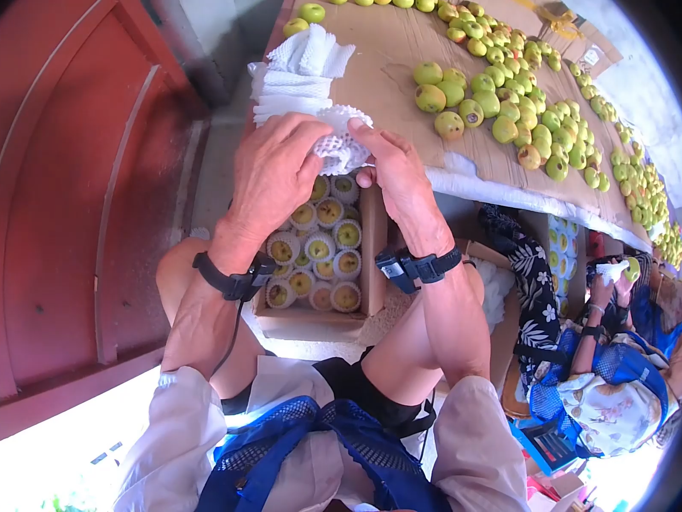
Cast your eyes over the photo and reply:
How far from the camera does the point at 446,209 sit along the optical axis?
84.2 cm

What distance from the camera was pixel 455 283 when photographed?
0.970 feet

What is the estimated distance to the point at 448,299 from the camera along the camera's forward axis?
0.30 m

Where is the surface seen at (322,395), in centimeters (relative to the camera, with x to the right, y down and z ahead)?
(-3.0, 26.3, 44.5)

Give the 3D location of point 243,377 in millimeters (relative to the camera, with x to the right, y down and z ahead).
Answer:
(-161, 205, 387)

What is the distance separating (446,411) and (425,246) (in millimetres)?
217

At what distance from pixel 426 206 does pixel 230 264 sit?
0.720ft

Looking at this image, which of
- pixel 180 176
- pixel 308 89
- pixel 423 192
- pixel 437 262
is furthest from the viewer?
pixel 180 176

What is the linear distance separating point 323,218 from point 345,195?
8.6 cm

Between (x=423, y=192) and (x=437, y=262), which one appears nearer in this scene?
(x=423, y=192)

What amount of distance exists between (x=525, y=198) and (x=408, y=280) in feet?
1.24

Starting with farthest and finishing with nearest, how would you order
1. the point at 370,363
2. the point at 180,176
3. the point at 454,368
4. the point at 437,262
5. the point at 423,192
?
the point at 180,176 → the point at 370,363 → the point at 454,368 → the point at 437,262 → the point at 423,192

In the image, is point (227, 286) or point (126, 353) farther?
point (126, 353)

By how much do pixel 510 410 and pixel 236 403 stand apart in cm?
79.2

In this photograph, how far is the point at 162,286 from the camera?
30.7 cm

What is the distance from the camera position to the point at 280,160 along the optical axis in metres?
0.23

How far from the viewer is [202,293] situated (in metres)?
0.27

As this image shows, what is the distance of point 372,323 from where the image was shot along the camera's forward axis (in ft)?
2.66

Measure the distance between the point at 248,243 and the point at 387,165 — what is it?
6.62 inches

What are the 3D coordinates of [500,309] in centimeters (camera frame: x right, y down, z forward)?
(50.4, 15.9, 69.9)

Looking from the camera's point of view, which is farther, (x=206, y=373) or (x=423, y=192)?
(x=206, y=373)

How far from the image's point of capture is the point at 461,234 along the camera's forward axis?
0.76 meters

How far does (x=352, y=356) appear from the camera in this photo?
79.0 cm
